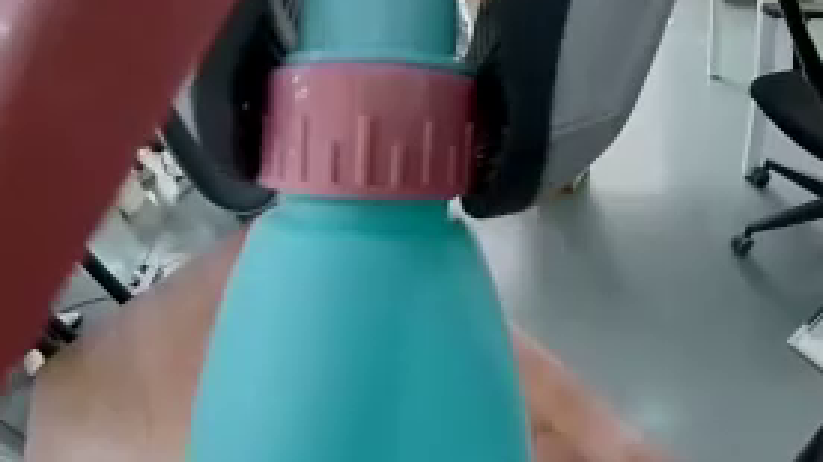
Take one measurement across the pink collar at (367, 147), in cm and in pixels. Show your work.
Actual span ≈ 1.6 cm
Endpoints: (364, 199), (372, 62)
Span in pixels = √((372 − 364)² + (199 − 62)²) = 137 px
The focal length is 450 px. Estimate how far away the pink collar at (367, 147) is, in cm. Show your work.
Depth = focal length × actual span / span in pixels = 450 × 1.6 / 137 = 5.3 cm
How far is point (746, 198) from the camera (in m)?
1.17
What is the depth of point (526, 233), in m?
1.45
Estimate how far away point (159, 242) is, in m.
2.62
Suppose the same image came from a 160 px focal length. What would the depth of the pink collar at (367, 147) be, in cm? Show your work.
Depth = focal length × actual span / span in pixels = 160 × 1.6 / 137 = 1.9 cm
